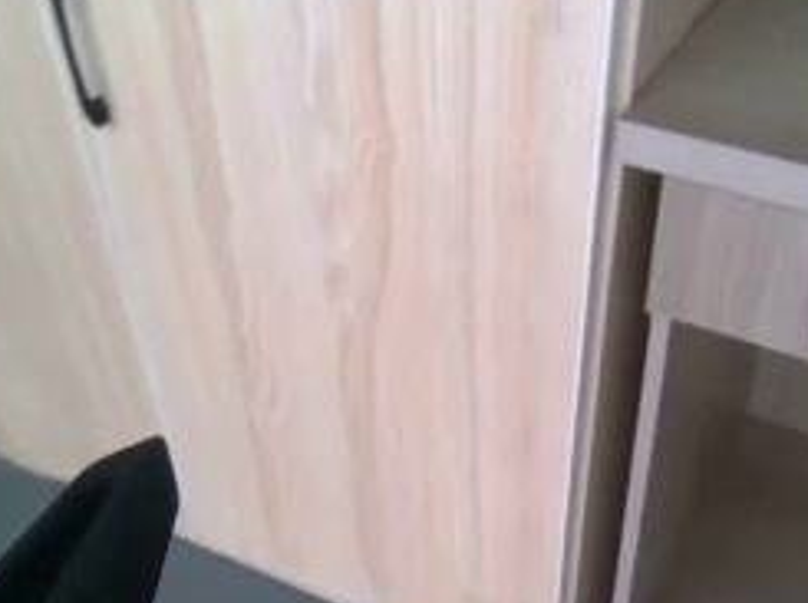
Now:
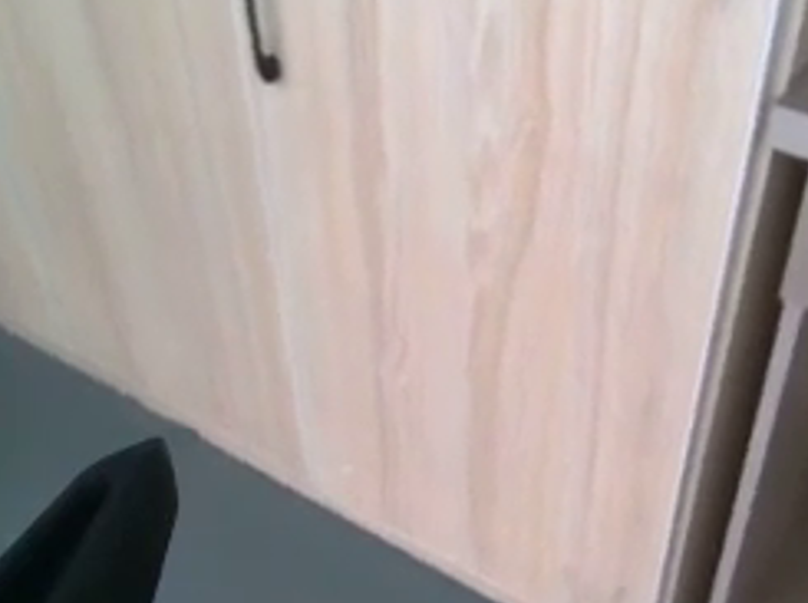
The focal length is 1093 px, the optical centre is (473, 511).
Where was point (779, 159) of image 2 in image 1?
[630, 174]
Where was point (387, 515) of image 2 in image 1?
[276, 556]
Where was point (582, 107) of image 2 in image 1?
[425, 132]
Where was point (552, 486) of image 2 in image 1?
[440, 514]
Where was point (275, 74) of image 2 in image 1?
[103, 116]
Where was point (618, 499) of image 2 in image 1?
[507, 522]
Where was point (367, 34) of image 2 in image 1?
[195, 70]
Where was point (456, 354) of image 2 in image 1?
[327, 389]
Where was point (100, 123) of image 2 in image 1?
out of view
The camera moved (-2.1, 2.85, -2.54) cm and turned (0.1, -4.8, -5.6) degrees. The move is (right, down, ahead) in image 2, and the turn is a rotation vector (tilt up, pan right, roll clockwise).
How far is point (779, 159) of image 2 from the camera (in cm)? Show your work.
Match in image 1: (630, 174)
Lens distortion: small
Without the rotation = (630, 174) rotated by (-0.1, 4.8, 5.6) degrees = (757, 192)
Shift in y = 192 − 159 = 33 px
Pixels from centre = 192 − 511 = -319 px
Depth = (focal length × move down − pixels from centre × move ahead) / shift = (1093 × 2.85 − (-319) × (-2.54)) / 33 = (3115.05 − 810.26) / 33 = 2304.79 / 33 = 69.8 cm
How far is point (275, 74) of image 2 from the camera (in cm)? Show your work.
Match in image 1: (103, 116)
Lens distortion: small
Without the rotation = (103, 116) rotated by (-0.1, 4.8, 5.6) degrees = (241, 98)
Shift in x = 241 − 275 = -34 px
Pixels from centre = 241 − 473 = -232 px
Depth = (focal length × move right − pixels from centre × move ahead) / shift = (1093 × (-2.1) − (-232) × (-2.54)) / (-34) = (-2295.3 − 589.28) / (-34) = -2884.58 / (-34) = 84.8 cm
